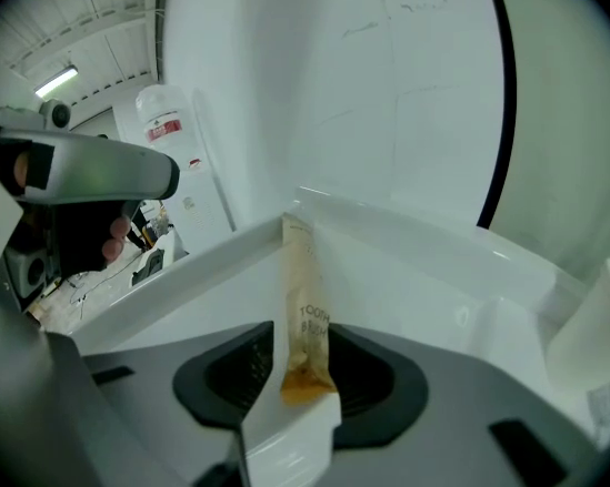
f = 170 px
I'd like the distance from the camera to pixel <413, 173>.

5.8 inches

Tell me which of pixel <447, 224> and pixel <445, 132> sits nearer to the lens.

pixel <445, 132>

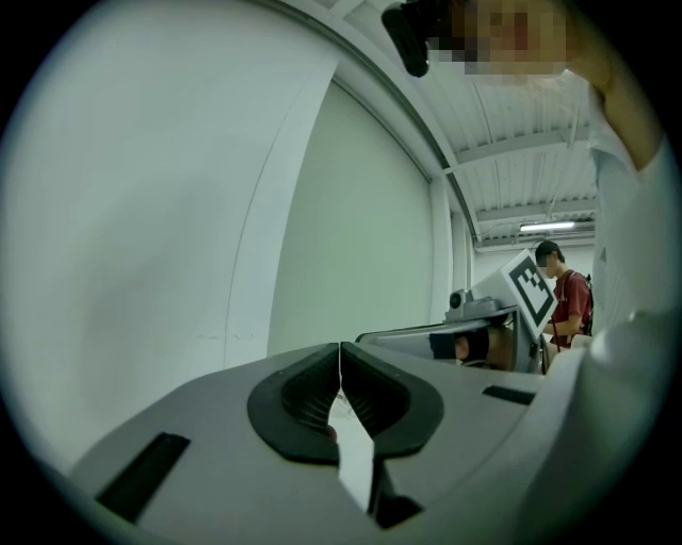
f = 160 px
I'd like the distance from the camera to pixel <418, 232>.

51.8 inches

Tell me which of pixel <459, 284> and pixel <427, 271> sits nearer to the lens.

pixel <427, 271>

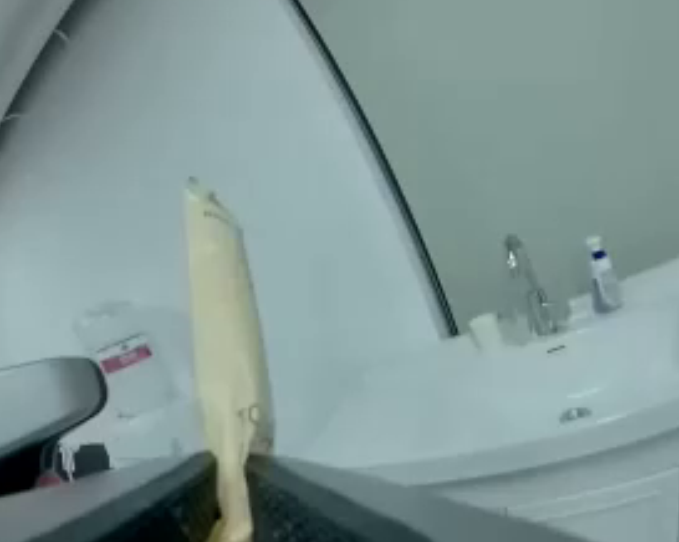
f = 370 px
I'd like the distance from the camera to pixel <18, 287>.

70.5 inches

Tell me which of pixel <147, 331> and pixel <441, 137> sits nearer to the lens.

pixel <441, 137>

